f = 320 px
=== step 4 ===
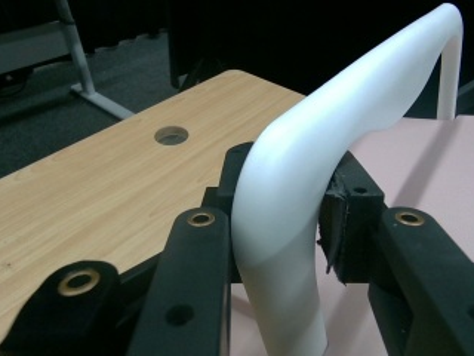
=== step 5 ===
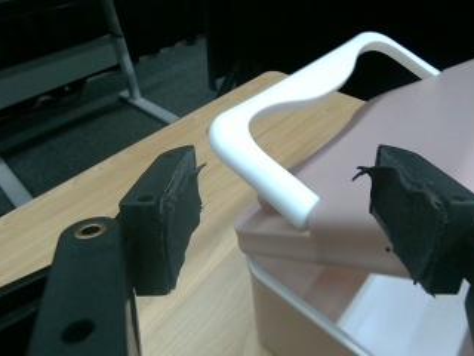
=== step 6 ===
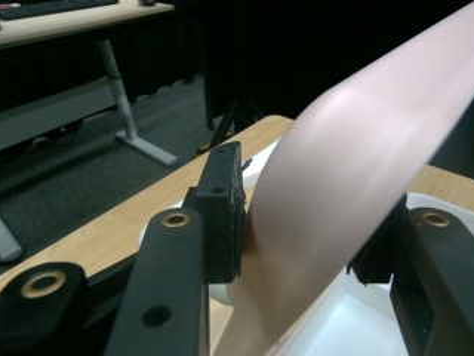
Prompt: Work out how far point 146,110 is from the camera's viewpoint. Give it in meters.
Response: 2.231

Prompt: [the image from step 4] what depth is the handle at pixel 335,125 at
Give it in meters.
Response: 0.089

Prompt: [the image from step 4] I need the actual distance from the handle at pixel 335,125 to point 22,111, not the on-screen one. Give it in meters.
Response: 1.944

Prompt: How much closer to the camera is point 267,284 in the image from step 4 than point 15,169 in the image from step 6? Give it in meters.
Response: 1.663

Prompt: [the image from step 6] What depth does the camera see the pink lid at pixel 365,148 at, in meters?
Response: 0.065

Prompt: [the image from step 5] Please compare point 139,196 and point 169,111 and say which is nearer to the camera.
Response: point 139,196

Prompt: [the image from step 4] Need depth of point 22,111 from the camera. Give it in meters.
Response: 1.670

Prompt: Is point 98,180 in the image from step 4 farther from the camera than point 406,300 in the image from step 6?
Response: Yes

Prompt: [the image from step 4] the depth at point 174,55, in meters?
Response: 1.442

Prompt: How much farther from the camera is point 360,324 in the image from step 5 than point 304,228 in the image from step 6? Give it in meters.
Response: 0.128

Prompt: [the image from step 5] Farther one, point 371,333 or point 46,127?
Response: point 46,127

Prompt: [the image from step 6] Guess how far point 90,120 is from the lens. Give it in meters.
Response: 2.157

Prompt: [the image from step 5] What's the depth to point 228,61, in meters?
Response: 1.557

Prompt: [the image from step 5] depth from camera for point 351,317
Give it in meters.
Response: 0.202

